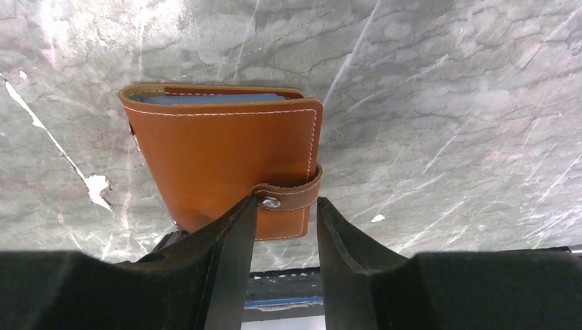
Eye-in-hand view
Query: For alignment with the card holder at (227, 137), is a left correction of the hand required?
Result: yes
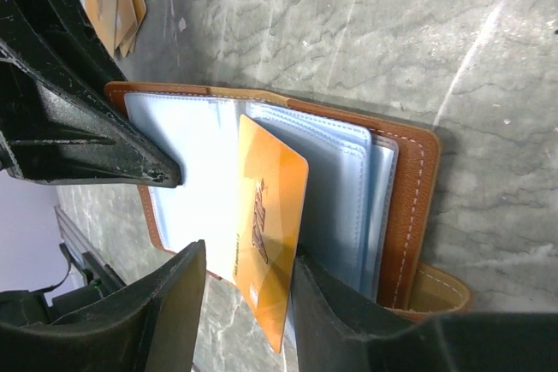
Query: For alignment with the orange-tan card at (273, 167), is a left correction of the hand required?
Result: no
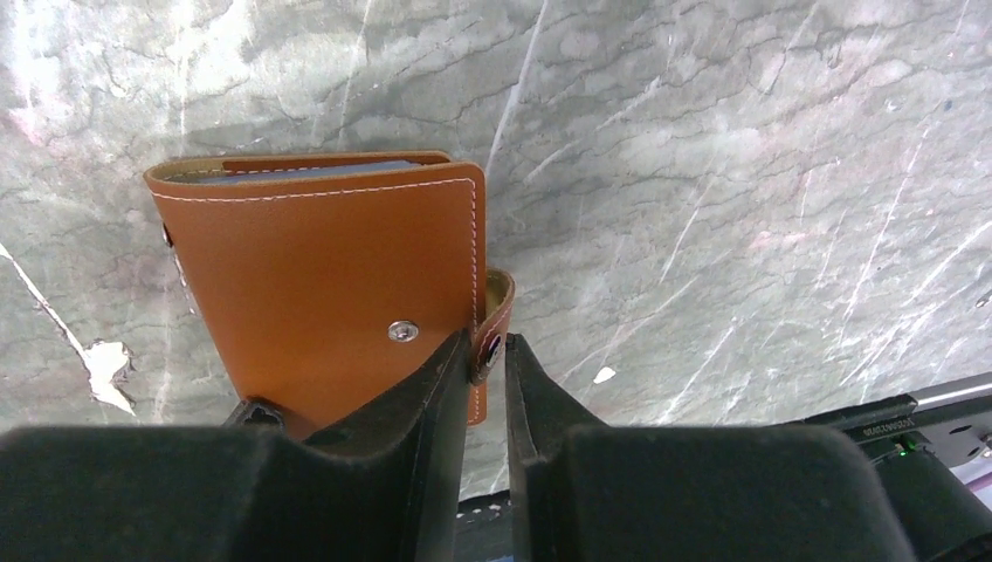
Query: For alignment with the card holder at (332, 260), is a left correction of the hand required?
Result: yes
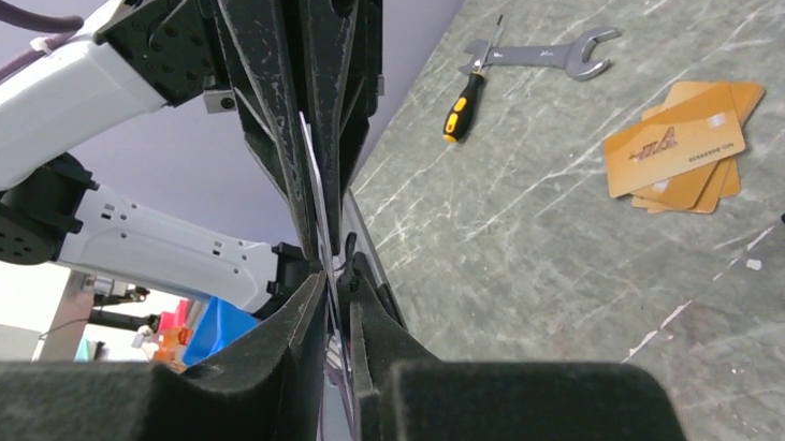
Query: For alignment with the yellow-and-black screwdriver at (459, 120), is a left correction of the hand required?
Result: no
